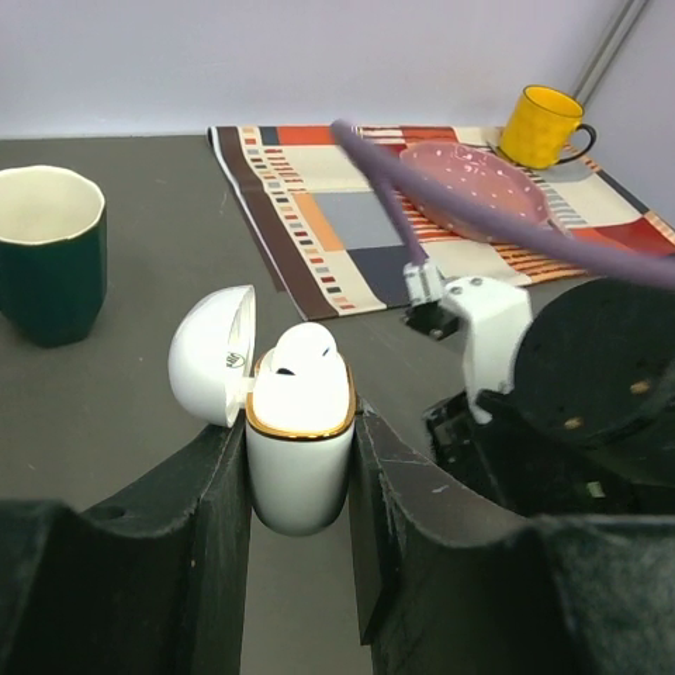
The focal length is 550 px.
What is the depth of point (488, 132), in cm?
82.8
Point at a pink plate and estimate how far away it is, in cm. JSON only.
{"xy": [473, 172], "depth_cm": 72.5}
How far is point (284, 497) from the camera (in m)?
0.109
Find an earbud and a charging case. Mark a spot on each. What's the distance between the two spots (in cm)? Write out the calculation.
Earbud: pixel (307, 348), depth ≈ 12.6 cm
Charging case: pixel (300, 415), depth ≈ 10.7 cm
Difference in the image plane ≈ 1.3 cm
Depth difference = 12.6 - 10.7 = 1.9 cm
Total distance = sqrt(difference in the image plane^2 + depth difference^2) = sqrt(1.3^2 + 1.9^2) = 2.3 cm
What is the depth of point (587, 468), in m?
0.229
